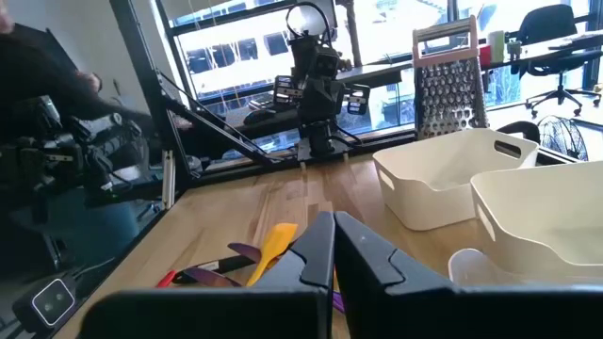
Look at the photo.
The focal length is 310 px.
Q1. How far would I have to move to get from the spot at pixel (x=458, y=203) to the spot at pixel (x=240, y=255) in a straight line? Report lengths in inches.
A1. 11.8 in.

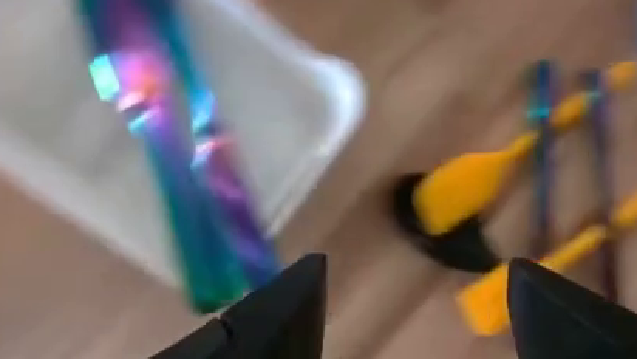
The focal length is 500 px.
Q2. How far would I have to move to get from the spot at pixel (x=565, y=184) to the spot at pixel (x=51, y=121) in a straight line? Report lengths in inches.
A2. 13.8 in.

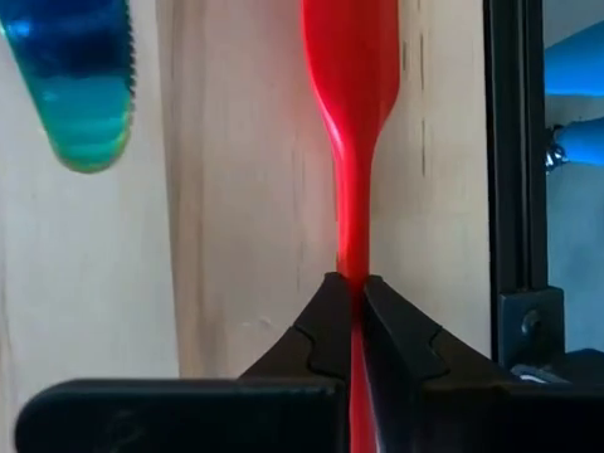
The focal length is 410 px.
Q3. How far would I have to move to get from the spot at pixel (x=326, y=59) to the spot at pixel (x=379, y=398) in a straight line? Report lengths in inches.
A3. 3.0 in.

